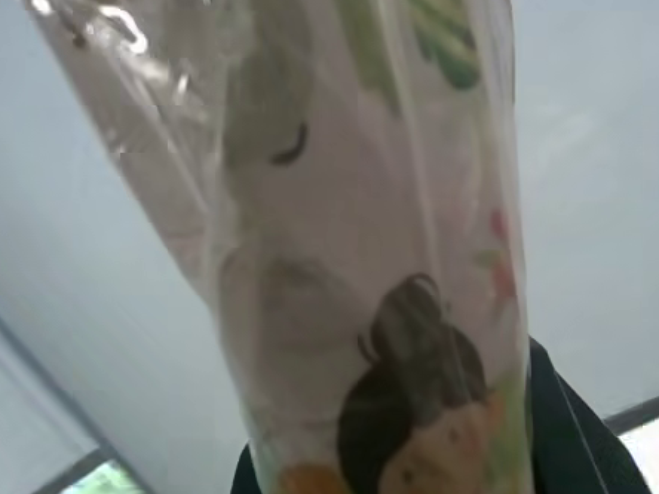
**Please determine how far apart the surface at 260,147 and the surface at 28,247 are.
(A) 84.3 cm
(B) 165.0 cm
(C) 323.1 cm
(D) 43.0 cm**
A

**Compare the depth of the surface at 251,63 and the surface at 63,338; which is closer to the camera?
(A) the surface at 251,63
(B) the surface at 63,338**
A

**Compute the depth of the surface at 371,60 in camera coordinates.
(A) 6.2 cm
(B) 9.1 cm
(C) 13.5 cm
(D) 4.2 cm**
A

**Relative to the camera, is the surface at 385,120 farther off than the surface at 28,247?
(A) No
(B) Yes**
A

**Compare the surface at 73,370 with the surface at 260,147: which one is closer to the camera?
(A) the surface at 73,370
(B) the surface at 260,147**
B

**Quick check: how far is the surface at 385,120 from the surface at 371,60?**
0.6 cm

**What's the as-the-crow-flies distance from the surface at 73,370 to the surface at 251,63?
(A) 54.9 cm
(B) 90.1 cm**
B

